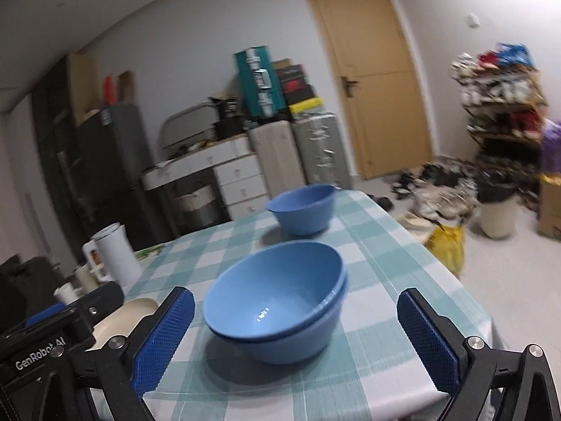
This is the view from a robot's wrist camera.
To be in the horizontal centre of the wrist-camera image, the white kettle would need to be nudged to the right.
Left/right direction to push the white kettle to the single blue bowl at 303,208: right.
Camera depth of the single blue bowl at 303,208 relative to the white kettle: closer.
